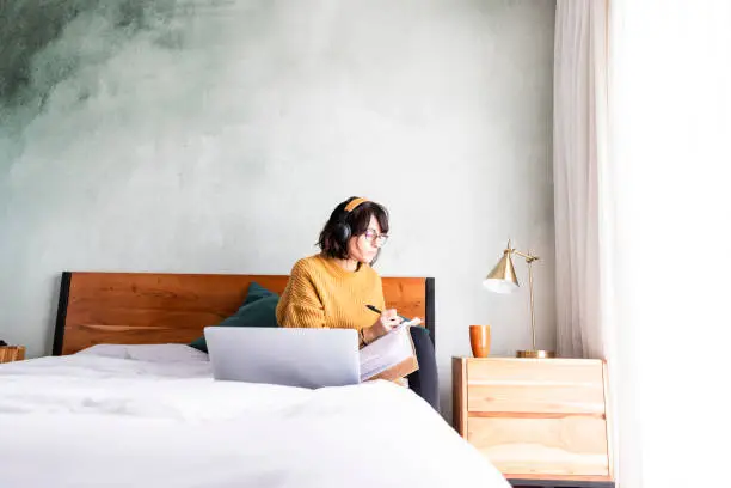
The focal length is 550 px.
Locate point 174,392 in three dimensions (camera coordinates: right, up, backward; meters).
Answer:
(-0.36, -0.28, -1.02)

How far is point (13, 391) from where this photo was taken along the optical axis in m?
1.01

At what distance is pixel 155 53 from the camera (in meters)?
3.17

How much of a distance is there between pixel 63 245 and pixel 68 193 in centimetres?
30

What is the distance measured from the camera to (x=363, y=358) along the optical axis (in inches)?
61.4

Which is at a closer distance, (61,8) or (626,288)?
(626,288)

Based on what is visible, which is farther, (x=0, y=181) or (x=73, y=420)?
(x=0, y=181)

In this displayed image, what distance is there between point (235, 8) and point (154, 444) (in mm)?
3036

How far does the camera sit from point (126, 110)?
312 centimetres

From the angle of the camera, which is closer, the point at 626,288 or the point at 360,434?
the point at 360,434

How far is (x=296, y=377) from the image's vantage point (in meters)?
1.34

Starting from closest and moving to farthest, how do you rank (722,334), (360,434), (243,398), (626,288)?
1. (360,434)
2. (243,398)
3. (722,334)
4. (626,288)

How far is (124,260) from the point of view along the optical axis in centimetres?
296

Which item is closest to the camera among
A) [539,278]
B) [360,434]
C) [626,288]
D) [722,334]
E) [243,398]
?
[360,434]

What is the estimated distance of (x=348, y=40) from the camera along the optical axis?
3.11 metres

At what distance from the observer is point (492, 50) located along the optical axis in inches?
120

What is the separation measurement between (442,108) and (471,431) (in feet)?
5.59

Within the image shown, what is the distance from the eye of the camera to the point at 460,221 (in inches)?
114

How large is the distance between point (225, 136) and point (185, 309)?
0.97 metres

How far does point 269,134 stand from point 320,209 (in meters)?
0.52

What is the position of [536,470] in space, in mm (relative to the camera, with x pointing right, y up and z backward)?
(672, -888, -2154)

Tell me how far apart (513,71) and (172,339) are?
2.31m

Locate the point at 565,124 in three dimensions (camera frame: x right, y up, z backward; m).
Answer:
(0.99, 0.59, -2.72)
